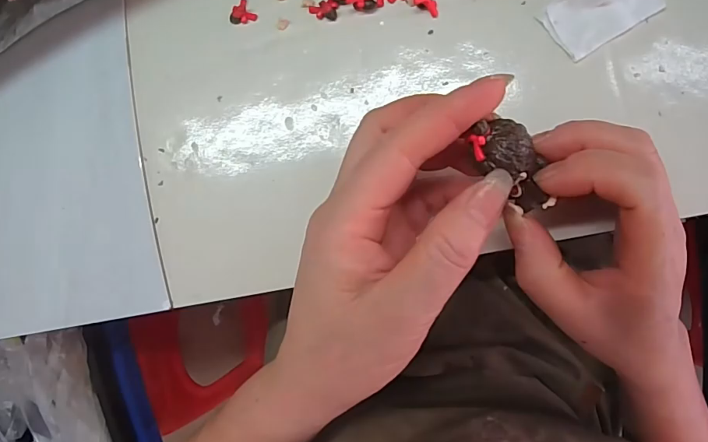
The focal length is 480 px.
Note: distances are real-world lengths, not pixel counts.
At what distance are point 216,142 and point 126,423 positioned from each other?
452mm

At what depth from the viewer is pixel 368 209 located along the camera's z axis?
171mm

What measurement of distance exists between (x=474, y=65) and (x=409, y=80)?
3.4 centimetres

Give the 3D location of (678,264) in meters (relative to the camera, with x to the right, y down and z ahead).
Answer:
(0.131, 0.014, 0.161)

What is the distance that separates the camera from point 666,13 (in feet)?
0.686

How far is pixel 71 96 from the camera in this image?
0.860ft

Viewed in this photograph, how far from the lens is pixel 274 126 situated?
24.7 cm

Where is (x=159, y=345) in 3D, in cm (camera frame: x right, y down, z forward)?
(-28.2, 17.4, 63.7)

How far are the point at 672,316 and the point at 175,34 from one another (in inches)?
11.72

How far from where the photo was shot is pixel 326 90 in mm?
242

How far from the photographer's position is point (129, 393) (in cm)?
54.2

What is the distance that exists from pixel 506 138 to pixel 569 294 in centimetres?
7.3

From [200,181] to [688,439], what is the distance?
12.90 inches

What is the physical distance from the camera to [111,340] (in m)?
0.519

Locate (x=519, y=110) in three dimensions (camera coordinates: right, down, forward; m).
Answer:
(0.083, -0.057, 0.228)

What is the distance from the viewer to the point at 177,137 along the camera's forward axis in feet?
0.841

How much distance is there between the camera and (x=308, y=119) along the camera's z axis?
24.4 cm
